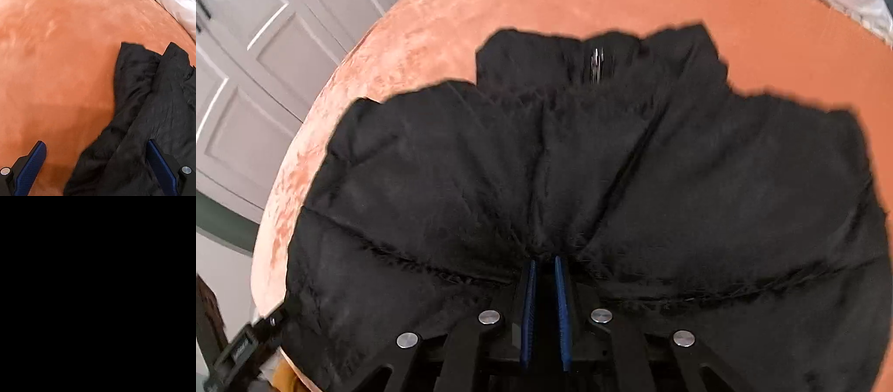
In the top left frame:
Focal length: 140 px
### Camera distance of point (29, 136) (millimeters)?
117 mm.

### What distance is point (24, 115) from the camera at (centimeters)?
12.3 cm from the camera.

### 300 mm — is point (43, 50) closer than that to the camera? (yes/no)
yes

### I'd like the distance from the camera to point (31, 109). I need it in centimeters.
Somewhere near 12.8 cm.

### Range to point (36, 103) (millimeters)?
I'd say 133 mm.

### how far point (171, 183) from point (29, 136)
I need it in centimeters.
Around 12.4 cm.

